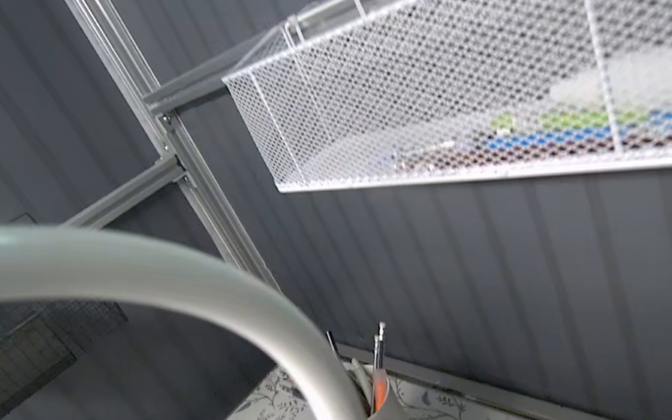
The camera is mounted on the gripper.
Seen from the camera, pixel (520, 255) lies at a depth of 495 mm.
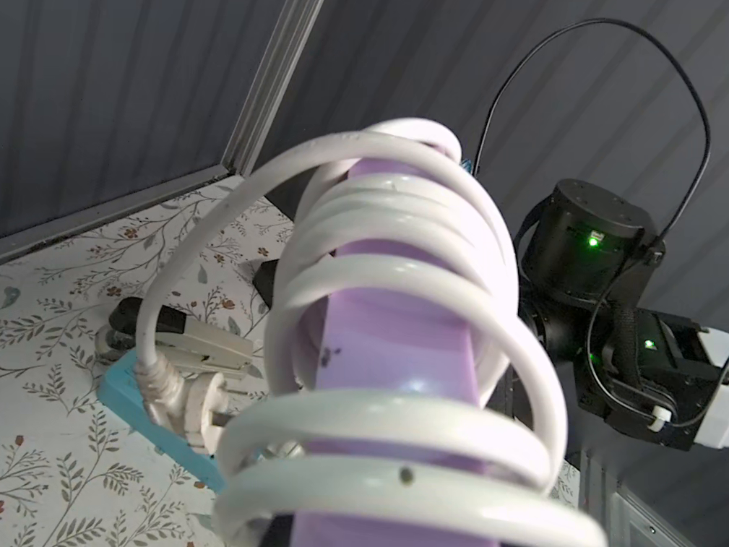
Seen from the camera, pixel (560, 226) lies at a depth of 287 mm.
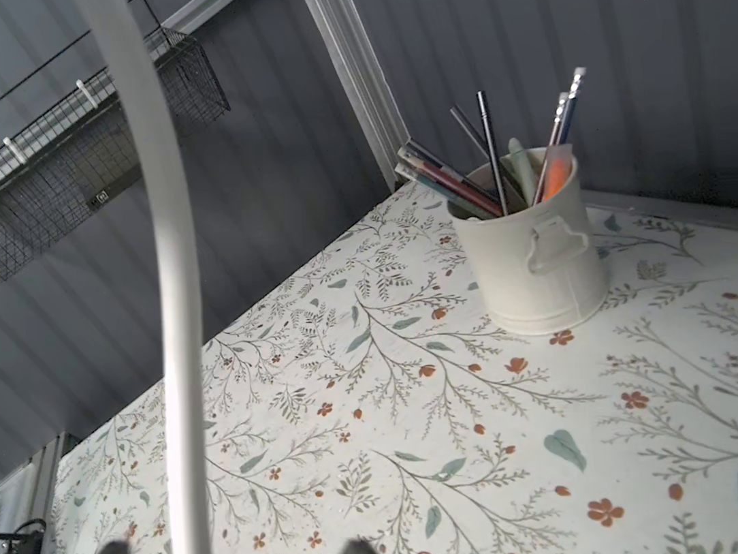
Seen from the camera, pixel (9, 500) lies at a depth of 581 mm.
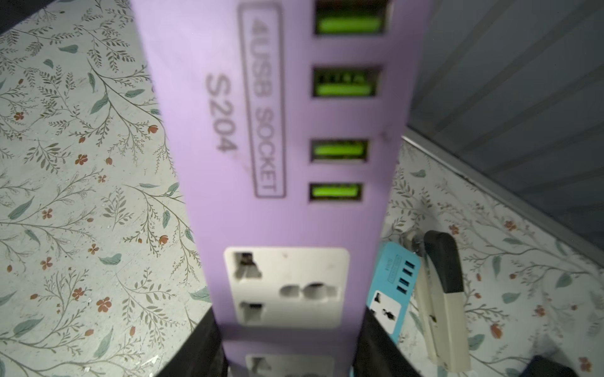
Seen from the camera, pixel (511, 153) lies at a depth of 313 mm.
